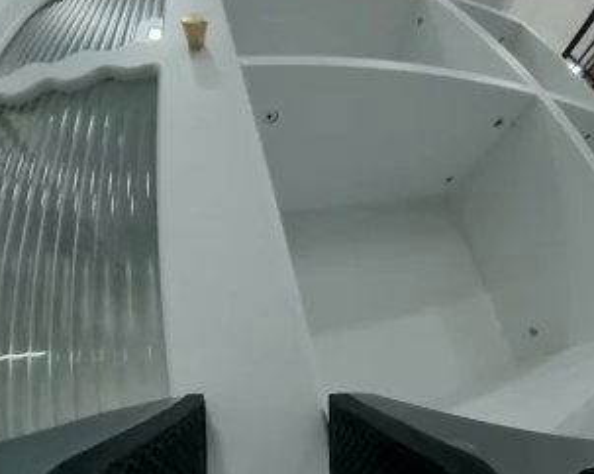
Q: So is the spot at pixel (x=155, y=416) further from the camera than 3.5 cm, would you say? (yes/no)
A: yes
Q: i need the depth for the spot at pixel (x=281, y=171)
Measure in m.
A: 0.361 m
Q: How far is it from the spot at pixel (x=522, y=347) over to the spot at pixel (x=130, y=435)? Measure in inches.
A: 20.7 in
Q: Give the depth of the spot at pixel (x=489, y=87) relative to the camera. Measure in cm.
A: 30.4 cm
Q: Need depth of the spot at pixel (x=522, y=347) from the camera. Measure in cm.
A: 38.9 cm
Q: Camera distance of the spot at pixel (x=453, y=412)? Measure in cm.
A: 35.5 cm
